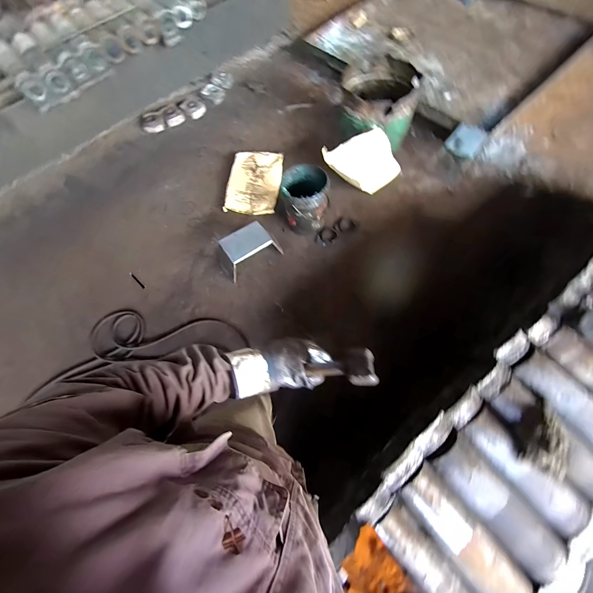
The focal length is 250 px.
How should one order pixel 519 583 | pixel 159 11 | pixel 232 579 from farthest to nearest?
1. pixel 159 11
2. pixel 519 583
3. pixel 232 579

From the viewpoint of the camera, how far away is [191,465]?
0.782 feet

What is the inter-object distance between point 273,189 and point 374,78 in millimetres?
1184

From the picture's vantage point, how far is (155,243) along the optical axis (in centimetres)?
179.5

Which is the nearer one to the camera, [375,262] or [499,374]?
[499,374]

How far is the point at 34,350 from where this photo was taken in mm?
1559

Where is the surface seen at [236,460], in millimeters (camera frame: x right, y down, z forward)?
(-64, 173, 267)

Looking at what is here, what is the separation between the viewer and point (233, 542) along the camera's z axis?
0.637 ft

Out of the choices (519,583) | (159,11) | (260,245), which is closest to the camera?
(519,583)

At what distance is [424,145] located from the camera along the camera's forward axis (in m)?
2.107

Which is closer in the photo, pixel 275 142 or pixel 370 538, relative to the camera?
pixel 370 538

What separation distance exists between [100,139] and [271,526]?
2.816 meters

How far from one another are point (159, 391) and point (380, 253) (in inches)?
61.95

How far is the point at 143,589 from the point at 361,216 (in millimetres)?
1921

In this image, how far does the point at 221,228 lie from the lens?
1845 mm

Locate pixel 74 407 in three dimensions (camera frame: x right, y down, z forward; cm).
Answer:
(-20.8, 10.3, 23.7)

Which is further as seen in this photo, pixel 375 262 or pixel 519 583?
pixel 375 262

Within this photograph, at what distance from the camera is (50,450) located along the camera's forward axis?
18.8 centimetres

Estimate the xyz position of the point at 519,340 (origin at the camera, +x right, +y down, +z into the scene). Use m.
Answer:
(0.923, 0.184, 1.047)

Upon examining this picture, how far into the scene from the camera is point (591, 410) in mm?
982

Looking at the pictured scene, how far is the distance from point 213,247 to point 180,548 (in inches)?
69.99

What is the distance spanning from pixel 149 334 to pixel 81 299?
53.1cm

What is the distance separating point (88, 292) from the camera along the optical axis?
1643 millimetres
